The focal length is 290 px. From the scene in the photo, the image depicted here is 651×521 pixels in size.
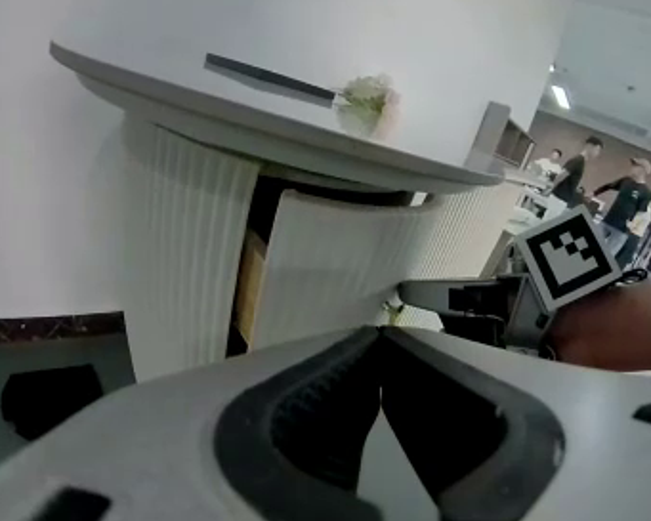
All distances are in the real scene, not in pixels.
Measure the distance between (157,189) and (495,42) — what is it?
1.621 m

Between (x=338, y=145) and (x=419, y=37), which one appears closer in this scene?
(x=338, y=145)

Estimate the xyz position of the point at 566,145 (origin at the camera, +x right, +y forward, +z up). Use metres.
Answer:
(4.976, 4.362, 2.163)

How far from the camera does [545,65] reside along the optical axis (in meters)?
1.508

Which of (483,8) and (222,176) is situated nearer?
(222,176)

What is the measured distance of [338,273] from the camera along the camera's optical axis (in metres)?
0.245

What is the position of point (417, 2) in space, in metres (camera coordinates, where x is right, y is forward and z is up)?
(0.277, 0.669, 0.840)

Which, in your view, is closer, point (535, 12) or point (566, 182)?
point (535, 12)

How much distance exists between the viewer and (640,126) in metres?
3.175

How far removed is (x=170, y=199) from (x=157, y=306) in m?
0.128

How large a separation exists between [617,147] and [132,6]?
739.0 centimetres

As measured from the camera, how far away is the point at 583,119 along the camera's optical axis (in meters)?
3.969

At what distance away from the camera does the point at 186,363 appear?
328 millimetres

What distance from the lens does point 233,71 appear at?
0.379 metres

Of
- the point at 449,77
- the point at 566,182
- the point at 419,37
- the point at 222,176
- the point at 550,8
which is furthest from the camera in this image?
the point at 566,182

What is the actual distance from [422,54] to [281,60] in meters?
0.572

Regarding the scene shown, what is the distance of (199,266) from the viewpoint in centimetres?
25.5

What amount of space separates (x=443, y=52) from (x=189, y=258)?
117.0 cm

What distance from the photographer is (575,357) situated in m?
0.181

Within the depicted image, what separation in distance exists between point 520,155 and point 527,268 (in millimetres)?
2040

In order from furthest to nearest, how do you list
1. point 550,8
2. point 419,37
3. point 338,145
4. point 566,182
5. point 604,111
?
point 604,111 → point 566,182 → point 550,8 → point 419,37 → point 338,145

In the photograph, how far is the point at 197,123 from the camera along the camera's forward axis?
114 mm

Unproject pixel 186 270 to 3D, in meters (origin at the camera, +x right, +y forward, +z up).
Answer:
(-0.125, 0.259, -0.012)
